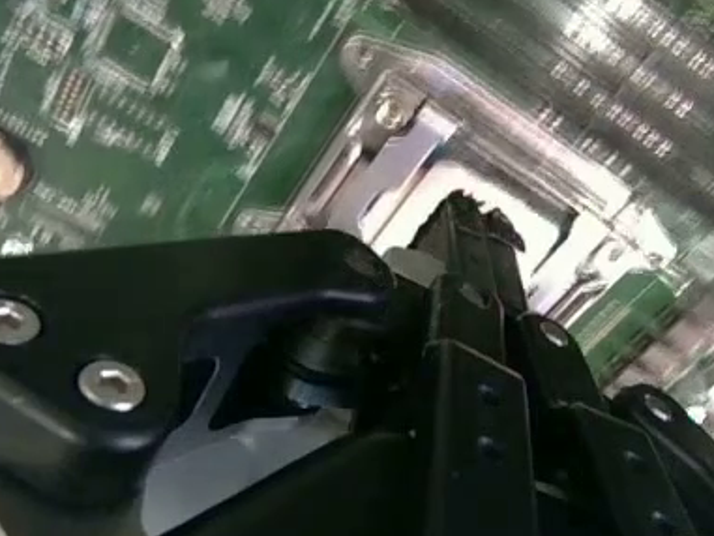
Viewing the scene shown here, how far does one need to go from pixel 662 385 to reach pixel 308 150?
0.413 ft

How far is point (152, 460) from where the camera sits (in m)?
0.072

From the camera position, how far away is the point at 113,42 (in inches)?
7.19

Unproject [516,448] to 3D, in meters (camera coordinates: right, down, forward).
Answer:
(0.018, 0.021, 0.083)

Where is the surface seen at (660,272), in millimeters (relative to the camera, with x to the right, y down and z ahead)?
(83, 1, 198)

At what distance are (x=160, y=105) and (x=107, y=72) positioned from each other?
1.4 centimetres

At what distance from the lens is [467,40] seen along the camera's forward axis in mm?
170

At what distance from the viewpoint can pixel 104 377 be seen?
2.88 inches

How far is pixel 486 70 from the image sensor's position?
0.569 feet

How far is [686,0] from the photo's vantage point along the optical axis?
0.522ft

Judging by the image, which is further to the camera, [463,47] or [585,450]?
[463,47]

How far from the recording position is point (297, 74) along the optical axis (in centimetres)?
18.1

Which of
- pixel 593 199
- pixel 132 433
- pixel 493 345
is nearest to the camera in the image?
pixel 132 433

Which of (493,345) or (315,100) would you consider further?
(315,100)

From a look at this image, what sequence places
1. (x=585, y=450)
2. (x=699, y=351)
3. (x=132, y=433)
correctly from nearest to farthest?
(x=132, y=433) → (x=585, y=450) → (x=699, y=351)

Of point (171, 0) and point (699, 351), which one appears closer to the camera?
point (171, 0)

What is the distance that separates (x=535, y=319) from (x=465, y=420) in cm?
4.8

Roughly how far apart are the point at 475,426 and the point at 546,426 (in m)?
0.023

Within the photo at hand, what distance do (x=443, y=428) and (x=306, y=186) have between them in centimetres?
11.9

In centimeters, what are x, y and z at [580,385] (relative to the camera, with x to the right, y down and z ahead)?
(3.4, 1.8, 11.2)

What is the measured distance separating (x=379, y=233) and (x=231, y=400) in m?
0.098

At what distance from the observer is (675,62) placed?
166mm

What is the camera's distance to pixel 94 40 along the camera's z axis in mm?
183
